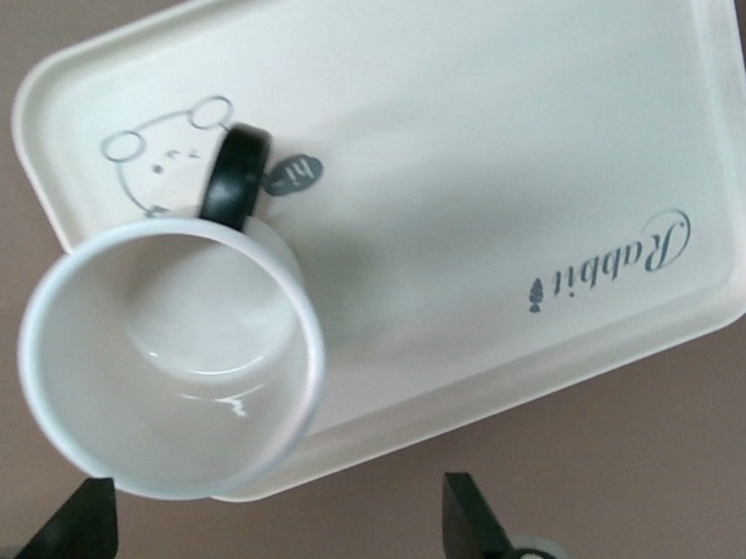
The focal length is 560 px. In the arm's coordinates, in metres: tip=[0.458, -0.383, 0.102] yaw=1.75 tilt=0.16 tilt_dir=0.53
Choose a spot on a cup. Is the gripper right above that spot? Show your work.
Cup: at (172, 349)
Where the gripper would land: (282, 442)
Gap right in the image ≈ -0.052 m
Gap up in the image ≈ 0.005 m
Image right, in the arm's axes = (cos(yaw), sin(yaw)) = (cos(1.75), sin(1.75)) = (-0.178, 0.984)
Image up, in the arm's axes = (-sin(yaw), cos(yaw)) = (-0.984, -0.178)
Move = gap right × image right + gap up × image up = -0.052 × (-0.178, 0.984) + 0.005 × (-0.984, -0.178) = (0.004, -0.052) m
Goal = tip + move = (0.458, -0.383) + (0.004, -0.052) = (0.462, -0.435) m
Length of the move = √(0.004² + (-0.052)²) = 0.052 m
Lined up (within 0.02 m)? 0.052 ≥ 0.02, so no
